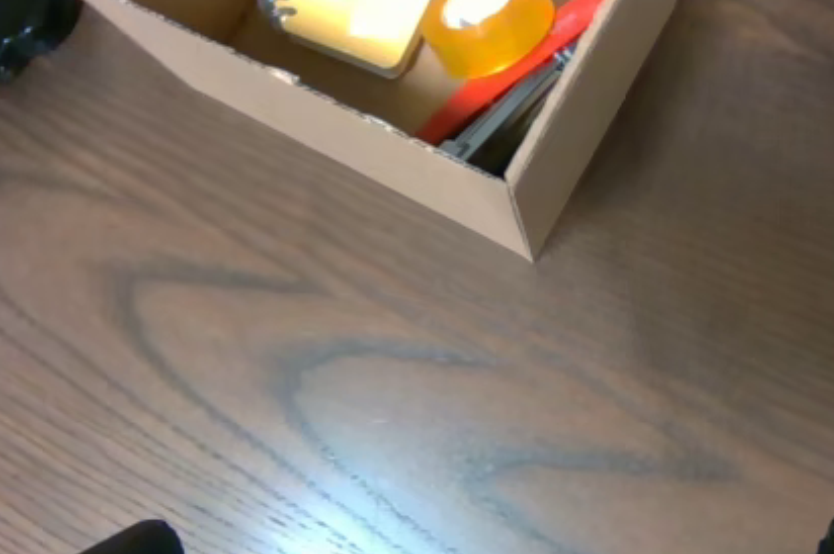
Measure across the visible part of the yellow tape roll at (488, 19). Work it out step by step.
Actual size ≈ 5.5 cm
Edges: (424, 24), (551, 24)
Size in pixels = 551 - 424 = 127 px
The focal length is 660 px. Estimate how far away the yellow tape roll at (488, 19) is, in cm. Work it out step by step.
Distance from the camera = focal length · actual size / size in pixels = 660 · 5.5 / 127 = 28.6 cm
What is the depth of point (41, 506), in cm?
30.8
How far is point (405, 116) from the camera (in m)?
0.303
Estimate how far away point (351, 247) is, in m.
0.302
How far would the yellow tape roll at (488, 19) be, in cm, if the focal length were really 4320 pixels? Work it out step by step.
Distance from the camera = focal length · actual size / size in pixels = 4320 · 5.5 / 127 = 187.1 cm
